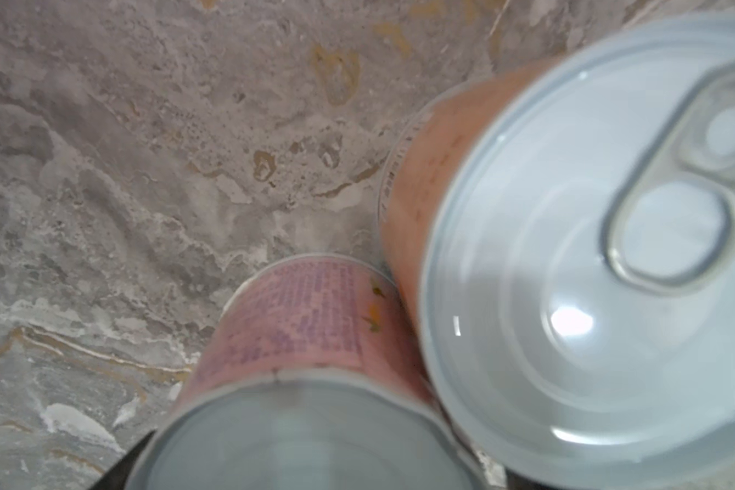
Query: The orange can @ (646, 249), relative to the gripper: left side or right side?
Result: Right
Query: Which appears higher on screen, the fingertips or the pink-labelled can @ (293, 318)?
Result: The pink-labelled can @ (293, 318)
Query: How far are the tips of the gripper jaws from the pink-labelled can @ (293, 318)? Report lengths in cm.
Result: Approximately 3.7 centimetres
